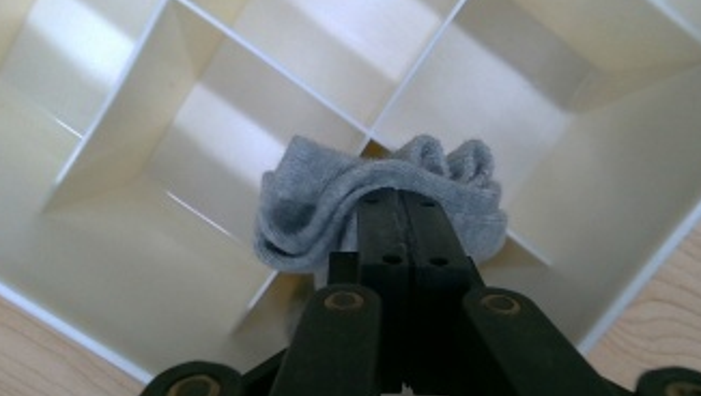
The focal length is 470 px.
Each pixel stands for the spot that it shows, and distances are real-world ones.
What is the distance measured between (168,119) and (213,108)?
0.049 feet

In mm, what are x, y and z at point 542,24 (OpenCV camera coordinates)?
(63, -57, 153)

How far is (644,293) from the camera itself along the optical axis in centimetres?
17.0

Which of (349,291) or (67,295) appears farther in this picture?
(67,295)

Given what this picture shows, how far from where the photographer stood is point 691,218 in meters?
0.087

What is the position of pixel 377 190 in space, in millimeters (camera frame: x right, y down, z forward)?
(6, -1, 97)

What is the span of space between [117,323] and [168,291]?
0.023m

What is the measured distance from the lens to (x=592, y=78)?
0.509 feet

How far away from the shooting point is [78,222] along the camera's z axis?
124 mm

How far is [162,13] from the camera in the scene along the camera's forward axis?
4.34 inches

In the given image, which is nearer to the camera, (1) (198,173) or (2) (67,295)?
(2) (67,295)

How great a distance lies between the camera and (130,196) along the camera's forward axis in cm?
15.3

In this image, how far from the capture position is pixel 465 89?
157 mm

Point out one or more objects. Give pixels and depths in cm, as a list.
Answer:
- grey sock (332,207): 9.5 cm

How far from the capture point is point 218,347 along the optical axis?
0.375 feet

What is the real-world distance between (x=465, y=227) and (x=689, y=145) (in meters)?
0.052

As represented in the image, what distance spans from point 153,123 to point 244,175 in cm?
3.3

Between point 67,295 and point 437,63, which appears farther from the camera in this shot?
point 437,63
